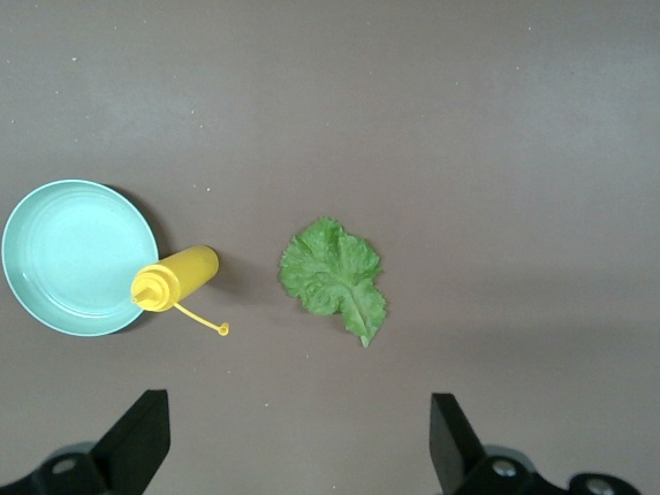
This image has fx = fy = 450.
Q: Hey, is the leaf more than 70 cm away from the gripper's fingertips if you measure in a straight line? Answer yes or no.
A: No
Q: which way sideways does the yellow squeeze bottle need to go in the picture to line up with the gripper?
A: Right
